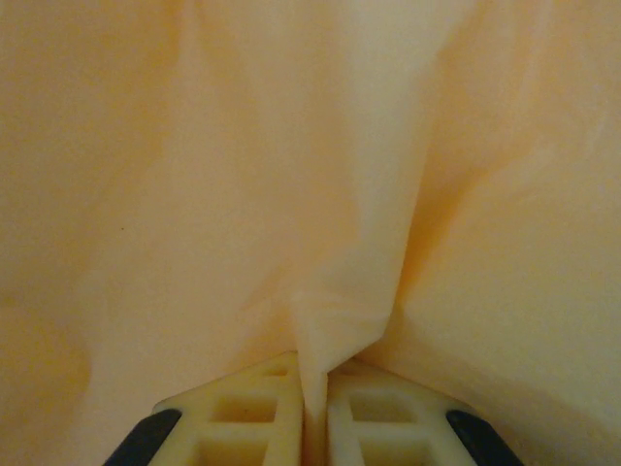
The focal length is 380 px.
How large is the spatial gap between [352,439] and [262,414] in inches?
0.88

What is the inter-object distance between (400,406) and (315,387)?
16 millimetres

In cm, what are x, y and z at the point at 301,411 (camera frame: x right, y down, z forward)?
(-0.1, 3.0, 6.4)

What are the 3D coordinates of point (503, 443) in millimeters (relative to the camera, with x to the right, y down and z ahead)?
(29, 31, 56)

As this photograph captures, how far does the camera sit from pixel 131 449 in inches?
2.12

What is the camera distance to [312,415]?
0.07m

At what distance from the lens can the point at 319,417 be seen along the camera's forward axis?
2.55 inches

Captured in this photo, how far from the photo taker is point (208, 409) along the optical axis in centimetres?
6.6

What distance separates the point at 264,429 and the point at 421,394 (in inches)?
1.16

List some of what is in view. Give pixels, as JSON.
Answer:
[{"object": "yellow paper", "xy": [320, 194]}]

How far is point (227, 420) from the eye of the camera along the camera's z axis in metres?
0.07

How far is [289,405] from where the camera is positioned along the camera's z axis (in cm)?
6.6

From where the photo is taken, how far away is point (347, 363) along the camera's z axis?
81 millimetres

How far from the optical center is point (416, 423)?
61mm

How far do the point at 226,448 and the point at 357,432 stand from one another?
0.02 metres
